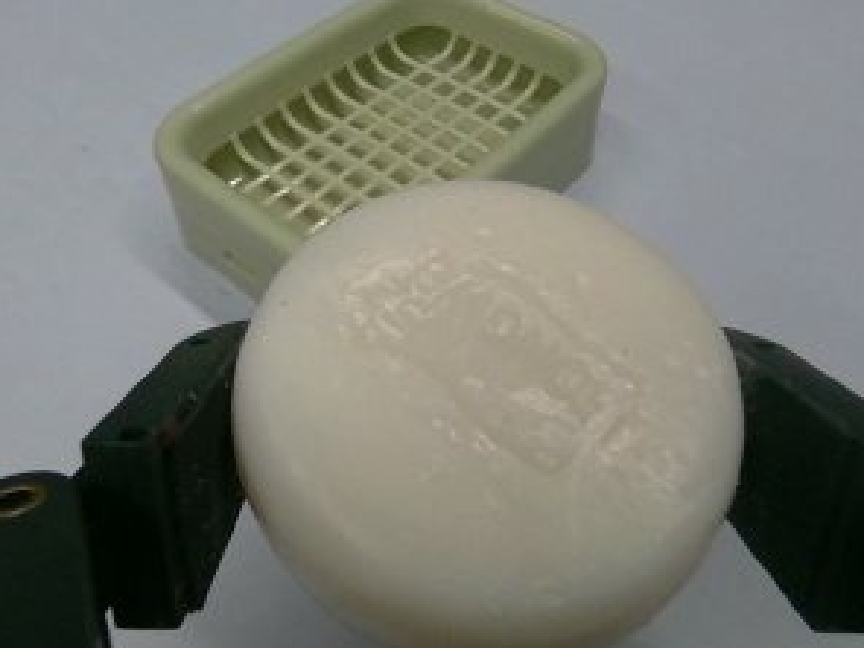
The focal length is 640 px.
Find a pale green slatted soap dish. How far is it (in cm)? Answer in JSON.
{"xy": [436, 86], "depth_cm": 20.7}
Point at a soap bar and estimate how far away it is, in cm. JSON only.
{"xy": [486, 401], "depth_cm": 7.0}
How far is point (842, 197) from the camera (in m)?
0.20
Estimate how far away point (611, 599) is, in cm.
6.3
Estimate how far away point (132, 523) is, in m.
0.07
